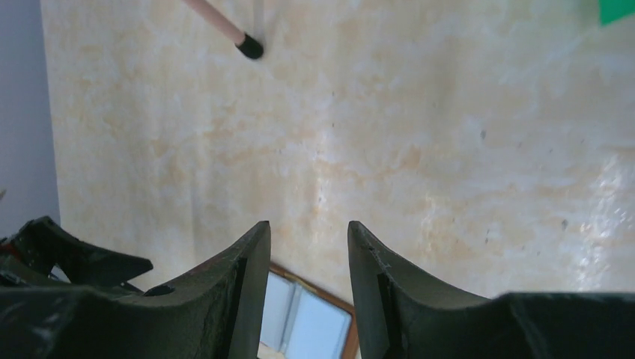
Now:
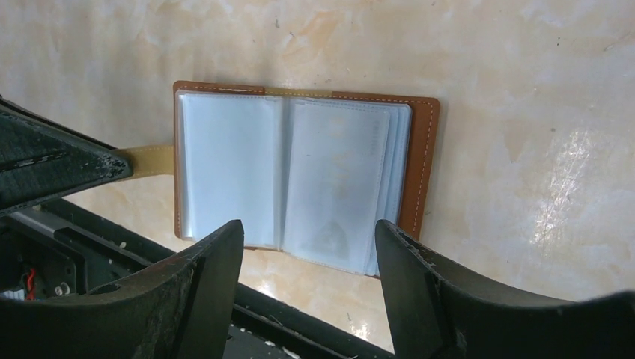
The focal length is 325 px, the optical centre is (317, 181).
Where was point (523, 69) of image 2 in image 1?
hidden
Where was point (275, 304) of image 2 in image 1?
out of view
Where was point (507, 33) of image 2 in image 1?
hidden
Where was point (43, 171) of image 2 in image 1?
moved
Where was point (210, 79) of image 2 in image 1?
hidden
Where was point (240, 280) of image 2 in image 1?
[257, 355]
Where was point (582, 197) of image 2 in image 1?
hidden
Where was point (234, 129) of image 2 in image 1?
hidden
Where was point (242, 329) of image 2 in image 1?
out of view
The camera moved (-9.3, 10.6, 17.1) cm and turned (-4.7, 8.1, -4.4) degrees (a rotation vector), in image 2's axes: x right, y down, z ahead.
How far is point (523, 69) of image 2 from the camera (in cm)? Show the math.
Match in image 1: hidden, so can't triangulate
Depth ≈ 14.7 cm
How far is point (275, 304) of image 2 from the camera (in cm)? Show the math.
Match in image 1: out of view, so can't triangulate
Depth ≈ 23.3 cm
